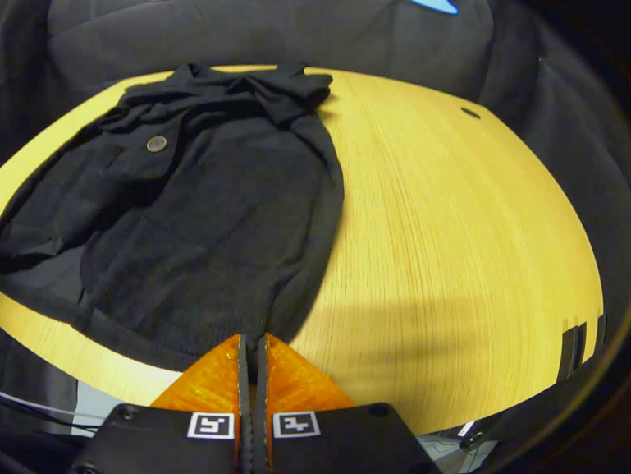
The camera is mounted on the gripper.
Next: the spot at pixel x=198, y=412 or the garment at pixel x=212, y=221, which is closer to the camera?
The spot at pixel x=198, y=412
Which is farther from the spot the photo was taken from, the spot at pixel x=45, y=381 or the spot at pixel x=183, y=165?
The spot at pixel x=45, y=381
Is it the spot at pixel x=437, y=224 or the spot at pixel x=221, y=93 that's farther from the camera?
The spot at pixel x=221, y=93
